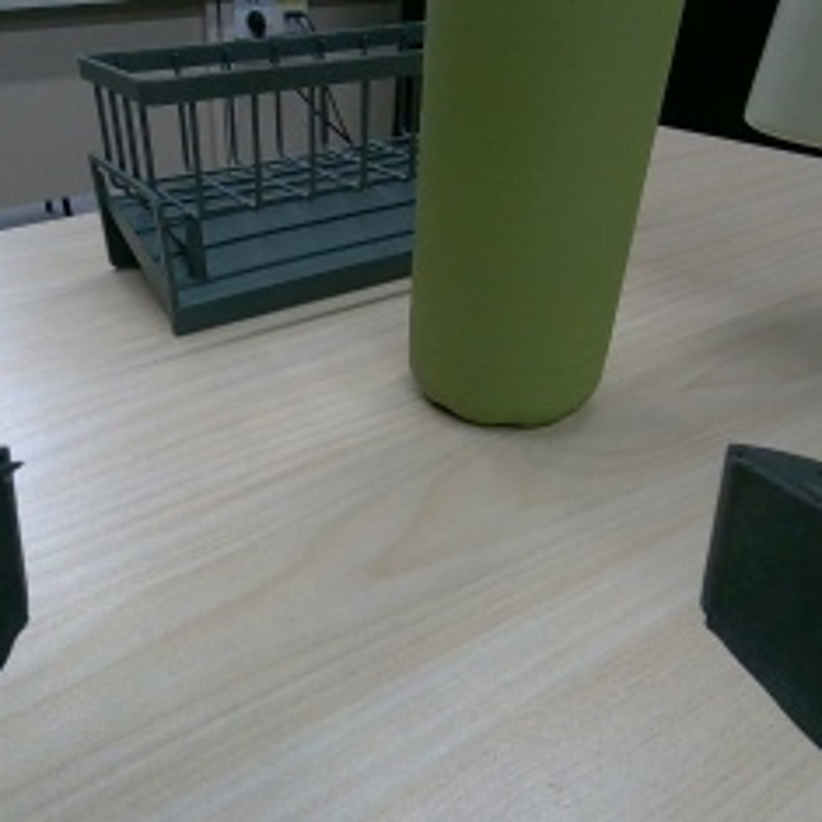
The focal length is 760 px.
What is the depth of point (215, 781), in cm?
15.6
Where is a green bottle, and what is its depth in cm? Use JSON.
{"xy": [543, 68], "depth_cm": 19.7}
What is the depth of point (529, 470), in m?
0.244
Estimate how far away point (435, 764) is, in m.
0.158
